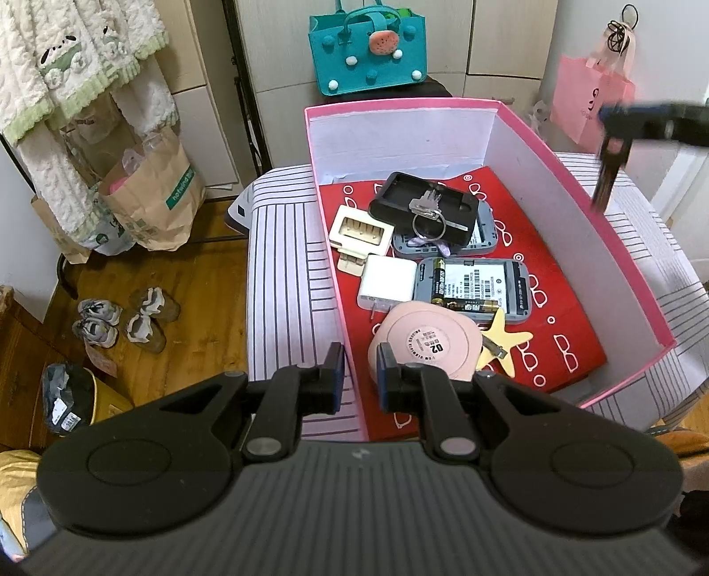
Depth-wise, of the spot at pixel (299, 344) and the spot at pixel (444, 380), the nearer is the spot at pixel (444, 380).
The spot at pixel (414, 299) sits 10 in from the camera.
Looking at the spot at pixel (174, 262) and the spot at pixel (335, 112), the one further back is the spot at pixel (174, 262).
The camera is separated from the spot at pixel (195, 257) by 46 in.
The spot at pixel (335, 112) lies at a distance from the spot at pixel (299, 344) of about 8 in.
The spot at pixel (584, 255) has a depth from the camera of 9 in.
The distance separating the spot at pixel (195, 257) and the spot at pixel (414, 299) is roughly 45 in.
